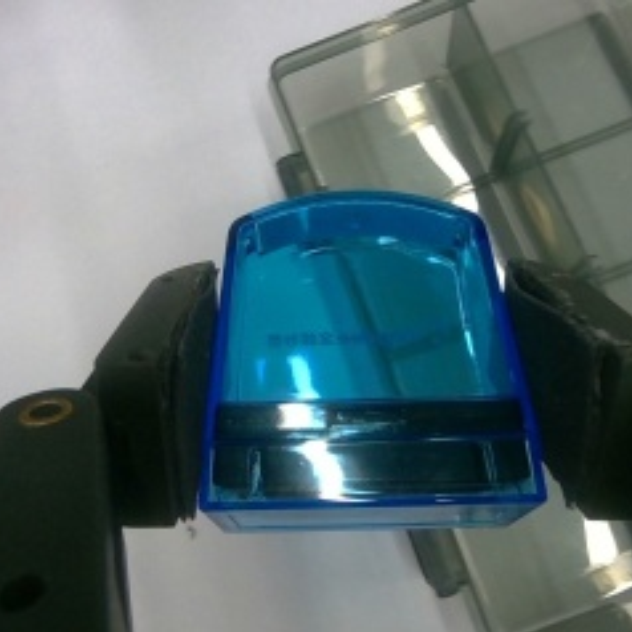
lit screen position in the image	No lit screen visible.
blue case position in the image	column 367, row 359
